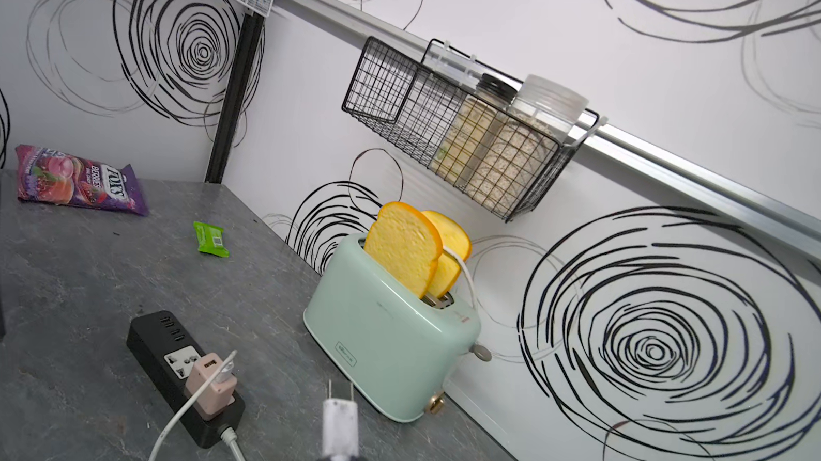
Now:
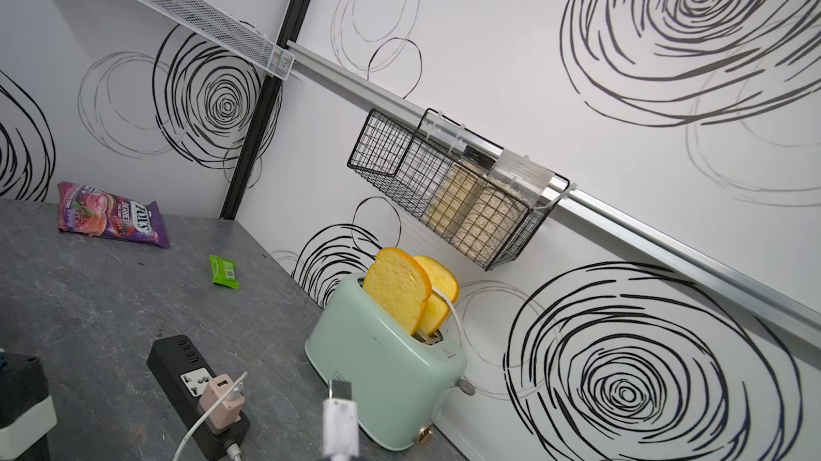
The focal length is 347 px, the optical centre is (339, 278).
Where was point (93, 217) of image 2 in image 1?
[58, 183]
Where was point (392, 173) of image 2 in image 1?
[394, 115]
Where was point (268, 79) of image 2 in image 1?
[247, 18]
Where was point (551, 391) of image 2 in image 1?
[570, 351]
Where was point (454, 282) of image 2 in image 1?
[466, 238]
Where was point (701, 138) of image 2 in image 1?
[760, 52]
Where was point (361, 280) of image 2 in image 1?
[362, 241]
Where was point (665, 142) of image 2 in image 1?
[715, 61]
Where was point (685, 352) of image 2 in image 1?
[723, 304]
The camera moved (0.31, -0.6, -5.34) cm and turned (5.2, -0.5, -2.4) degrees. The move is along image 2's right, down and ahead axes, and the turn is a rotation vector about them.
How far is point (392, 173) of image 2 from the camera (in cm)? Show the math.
Same point in image 1: (394, 115)
Lens distortion: small, but non-square pixels can throw off triangulation
Estimated depth ≈ 64.8 cm
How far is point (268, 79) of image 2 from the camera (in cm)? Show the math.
Same point in image 1: (247, 18)
Lens distortion: small, but non-square pixels can throw off triangulation
Estimated depth ≈ 84.5 cm
